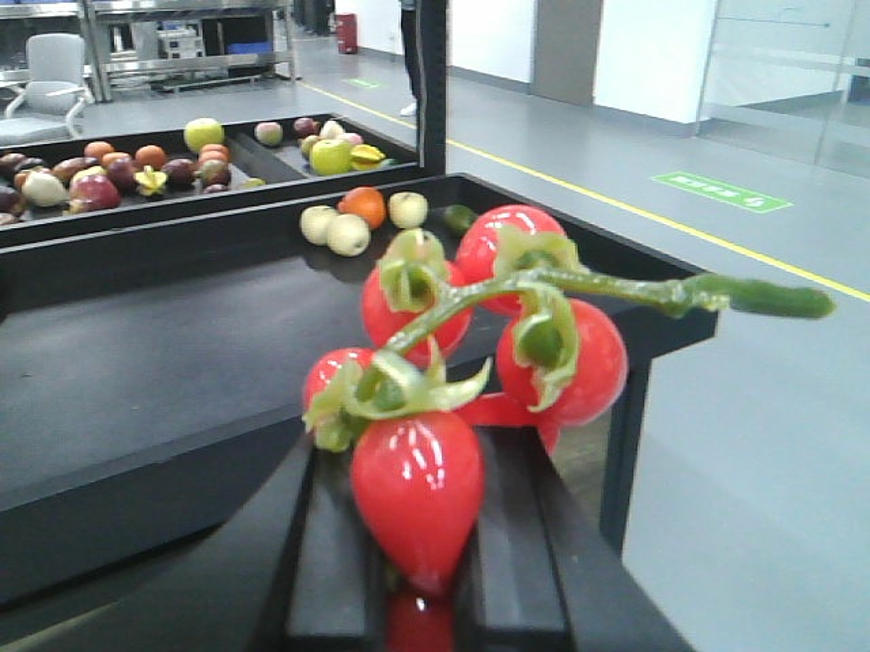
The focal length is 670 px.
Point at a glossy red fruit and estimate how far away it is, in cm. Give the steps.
Pixel: (418, 465)
Edges: (417, 414), (417, 588)
Apparent size = 588 - 414 = 174 px
Physical size ~ 2.2 cm
Distance from the camera = focal length * physical size / apparent size = 670 * 2.2 / 174 = 8.5 cm
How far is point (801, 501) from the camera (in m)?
1.67
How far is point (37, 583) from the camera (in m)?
0.64
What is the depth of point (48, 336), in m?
1.03
